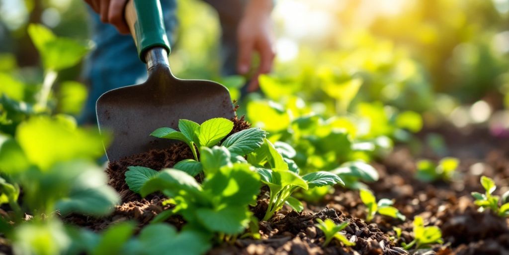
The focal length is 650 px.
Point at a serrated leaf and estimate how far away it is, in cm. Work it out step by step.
Location: (171, 183)
Edges: (143, 184), (197, 182)
Span in pixels = sqrt((197 - 143)^2 + (184 - 182)^2) = 54 px
Physical span ≈ 5.4 cm
Depth = focal length * physical span / span in pixels = 650 * 5.4 / 54 = 65.0 cm
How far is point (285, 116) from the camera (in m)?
0.99
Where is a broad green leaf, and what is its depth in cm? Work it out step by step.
Location: (57, 141)
Edges: (16, 136), (106, 145)
Span in pixels = sqrt((106 - 16)^2 + (145 - 136)^2) = 90 px
Physical span ≈ 7.9 cm
Depth = focal length * physical span / span in pixels = 650 * 7.9 / 90 = 57.1 cm
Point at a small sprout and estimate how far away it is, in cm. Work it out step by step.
Location: (379, 206)
Edges: (360, 196), (404, 218)
Span in pixels = sqrt((404 - 360)^2 + (218 - 196)^2) = 49 px
Physical span ≈ 6.9 cm
Depth = focal length * physical span / span in pixels = 650 * 6.9 / 49 = 91.5 cm
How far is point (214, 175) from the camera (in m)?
0.67
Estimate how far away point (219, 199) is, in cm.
68.4
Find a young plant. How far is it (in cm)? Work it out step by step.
Location: (204, 197)
Edges: (127, 184), (253, 202)
Span in pixels = sqrt((253 - 127)^2 + (202 - 184)^2) = 127 px
Physical span ≈ 13.1 cm
Depth = focal length * physical span / span in pixels = 650 * 13.1 / 127 = 67.0 cm
